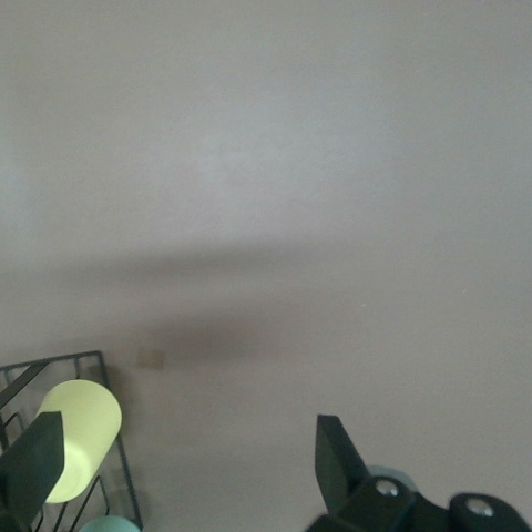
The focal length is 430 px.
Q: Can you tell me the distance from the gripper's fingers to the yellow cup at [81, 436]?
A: 21.4 cm
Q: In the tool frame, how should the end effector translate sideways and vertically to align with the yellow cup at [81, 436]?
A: left 9.9 cm and down 9.3 cm
